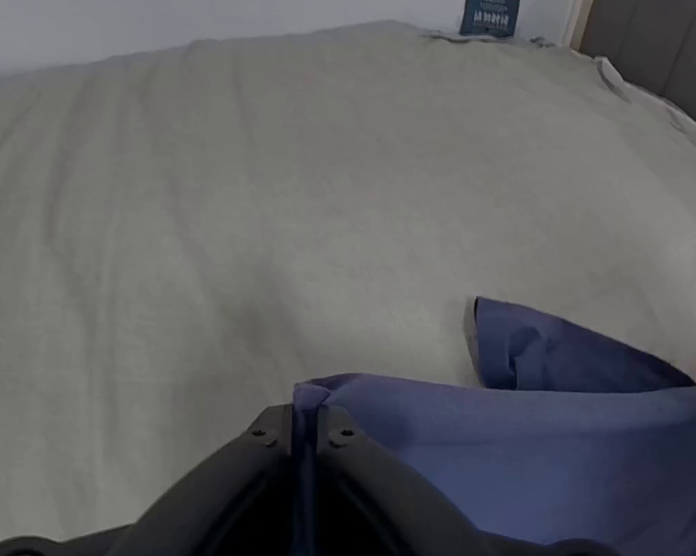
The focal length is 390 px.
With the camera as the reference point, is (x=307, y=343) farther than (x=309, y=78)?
No

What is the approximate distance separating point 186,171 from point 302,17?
601 millimetres

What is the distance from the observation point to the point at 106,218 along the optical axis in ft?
1.07

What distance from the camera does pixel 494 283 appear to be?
33.3cm

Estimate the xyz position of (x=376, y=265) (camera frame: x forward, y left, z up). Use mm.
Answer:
(331, -24, 10)

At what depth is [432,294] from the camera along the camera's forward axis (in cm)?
32.0

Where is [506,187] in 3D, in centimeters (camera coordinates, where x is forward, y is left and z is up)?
(41.7, -18.2, 9.9)

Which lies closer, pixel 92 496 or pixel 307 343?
pixel 92 496

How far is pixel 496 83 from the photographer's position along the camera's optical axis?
0.60 metres

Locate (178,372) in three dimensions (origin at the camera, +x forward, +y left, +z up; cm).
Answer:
(25.1, 11.6, -6.8)

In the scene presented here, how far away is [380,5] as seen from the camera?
767mm

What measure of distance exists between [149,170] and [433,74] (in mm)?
484

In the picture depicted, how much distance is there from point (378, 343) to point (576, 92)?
0.68 meters

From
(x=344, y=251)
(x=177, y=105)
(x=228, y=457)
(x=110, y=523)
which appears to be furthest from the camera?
(x=177, y=105)

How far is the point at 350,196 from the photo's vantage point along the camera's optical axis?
382 mm

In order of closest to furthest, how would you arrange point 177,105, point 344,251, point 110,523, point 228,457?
point 228,457
point 110,523
point 344,251
point 177,105

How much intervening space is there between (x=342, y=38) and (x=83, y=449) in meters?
0.80

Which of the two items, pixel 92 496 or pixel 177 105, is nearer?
pixel 92 496

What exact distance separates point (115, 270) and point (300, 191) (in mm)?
190

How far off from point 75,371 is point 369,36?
79.8 cm

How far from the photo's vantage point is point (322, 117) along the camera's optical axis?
0.47 meters

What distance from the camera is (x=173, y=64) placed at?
57.1 cm

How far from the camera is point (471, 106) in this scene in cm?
52.8
